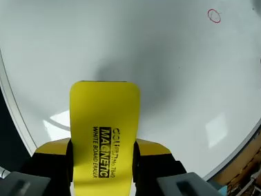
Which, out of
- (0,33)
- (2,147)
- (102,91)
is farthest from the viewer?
(2,147)

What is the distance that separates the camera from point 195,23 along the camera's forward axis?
0.618ft

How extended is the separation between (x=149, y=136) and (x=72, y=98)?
0.13 m

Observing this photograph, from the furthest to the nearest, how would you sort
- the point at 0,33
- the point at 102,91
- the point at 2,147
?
1. the point at 2,147
2. the point at 0,33
3. the point at 102,91

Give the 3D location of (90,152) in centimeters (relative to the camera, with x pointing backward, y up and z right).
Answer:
(-9.2, -3.7, -2.6)

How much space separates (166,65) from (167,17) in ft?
0.23

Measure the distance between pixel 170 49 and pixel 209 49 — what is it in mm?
75

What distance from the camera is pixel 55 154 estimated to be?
7.4 centimetres

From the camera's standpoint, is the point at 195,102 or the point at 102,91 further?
the point at 195,102

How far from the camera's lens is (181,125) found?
0.20 metres

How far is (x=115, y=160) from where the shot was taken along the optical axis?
9.6cm

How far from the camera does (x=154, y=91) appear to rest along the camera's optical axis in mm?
183

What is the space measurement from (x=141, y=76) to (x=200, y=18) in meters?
0.14

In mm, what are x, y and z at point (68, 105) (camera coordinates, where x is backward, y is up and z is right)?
(-163, -11, -73)

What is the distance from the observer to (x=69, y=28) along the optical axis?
154 millimetres

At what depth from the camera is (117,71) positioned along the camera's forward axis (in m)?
0.17

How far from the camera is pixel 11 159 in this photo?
0.515ft

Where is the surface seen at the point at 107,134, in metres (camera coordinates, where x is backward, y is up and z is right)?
(-0.092, -0.024, -0.014)

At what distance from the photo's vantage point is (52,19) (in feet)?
0.49

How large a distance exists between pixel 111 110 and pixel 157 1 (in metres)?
0.17

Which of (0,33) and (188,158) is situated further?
(188,158)

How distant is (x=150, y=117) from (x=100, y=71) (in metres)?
0.09

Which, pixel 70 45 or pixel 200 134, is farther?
pixel 200 134
